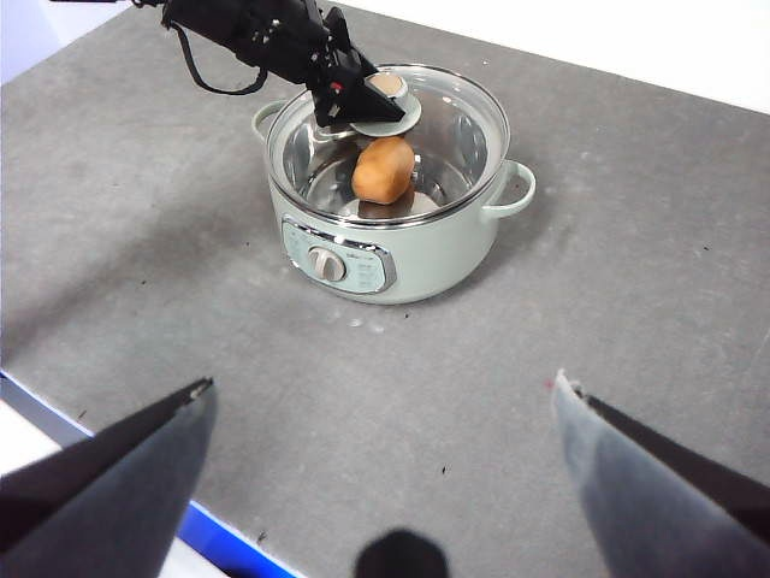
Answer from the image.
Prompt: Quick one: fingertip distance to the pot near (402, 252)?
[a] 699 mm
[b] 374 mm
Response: b

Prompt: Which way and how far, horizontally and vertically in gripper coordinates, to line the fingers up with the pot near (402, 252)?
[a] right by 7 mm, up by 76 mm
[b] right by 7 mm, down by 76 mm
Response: b

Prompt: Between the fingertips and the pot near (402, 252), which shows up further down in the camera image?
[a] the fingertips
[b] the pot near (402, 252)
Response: a

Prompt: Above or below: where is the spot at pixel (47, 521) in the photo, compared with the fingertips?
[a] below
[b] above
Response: a

